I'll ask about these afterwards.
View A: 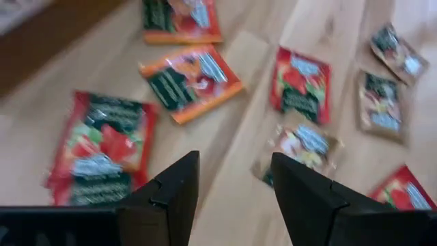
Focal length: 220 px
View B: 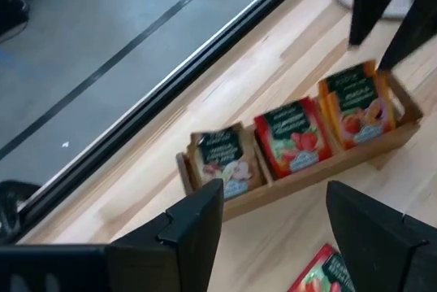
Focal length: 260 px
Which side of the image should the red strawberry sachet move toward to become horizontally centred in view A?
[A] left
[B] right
B
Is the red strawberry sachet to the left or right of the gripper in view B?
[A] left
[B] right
B
